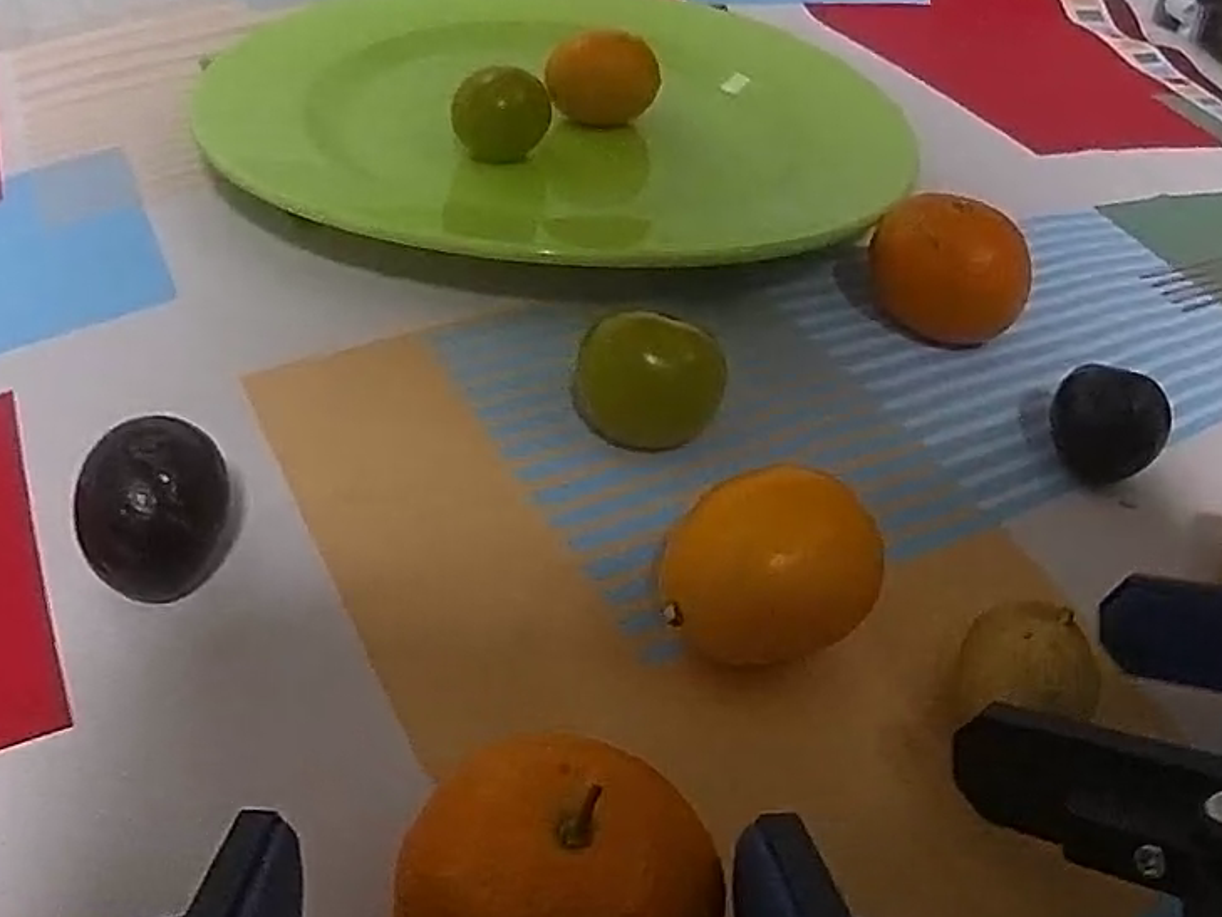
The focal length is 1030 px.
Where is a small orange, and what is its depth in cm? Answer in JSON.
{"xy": [951, 264], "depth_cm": 21.8}
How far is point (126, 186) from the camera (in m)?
0.271
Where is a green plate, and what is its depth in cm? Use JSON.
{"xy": [765, 150], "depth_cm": 28.7}
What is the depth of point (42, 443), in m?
0.197
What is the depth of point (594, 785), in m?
0.114
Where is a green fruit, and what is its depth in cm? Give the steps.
Position in the image: (644, 369)
Endpoints: (575, 363), (721, 400)
Size in pixels = √((721 - 575)² + (400 - 363)²) = 151 px
True size ≈ 2.9 cm
Distance from the camera = focal length · true size / size in pixels = 1030 · 2.9 / 151 = 19.8 cm
